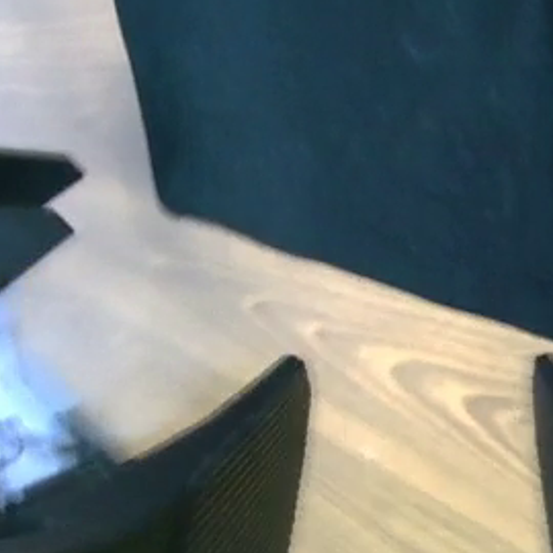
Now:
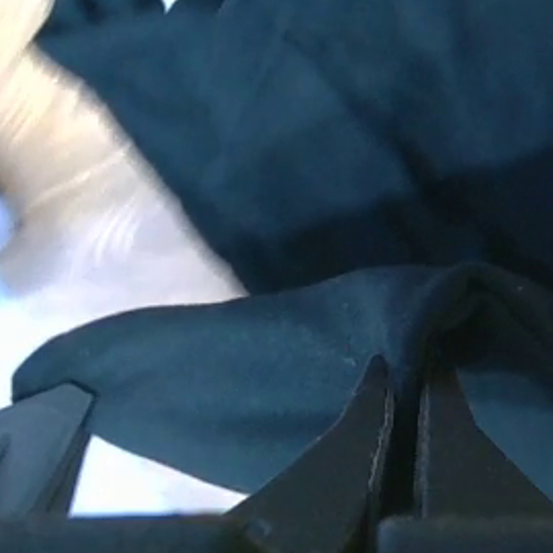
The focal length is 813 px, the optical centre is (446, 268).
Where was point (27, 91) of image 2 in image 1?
out of view
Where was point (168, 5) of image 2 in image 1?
out of view
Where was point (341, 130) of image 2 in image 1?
out of view
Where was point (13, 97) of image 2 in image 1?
out of view
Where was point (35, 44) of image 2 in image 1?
out of view
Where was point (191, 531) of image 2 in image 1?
on the gripper
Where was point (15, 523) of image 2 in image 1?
on the gripper
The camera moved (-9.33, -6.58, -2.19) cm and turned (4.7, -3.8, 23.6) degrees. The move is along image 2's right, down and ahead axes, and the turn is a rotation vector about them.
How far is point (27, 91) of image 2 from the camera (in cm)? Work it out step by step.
Match in image 1: out of view, so can't triangulate
Estimated depth ≈ 42.2 cm
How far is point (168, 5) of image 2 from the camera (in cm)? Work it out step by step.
Match in image 1: out of view, so can't triangulate
Estimated depth ≈ 29.1 cm
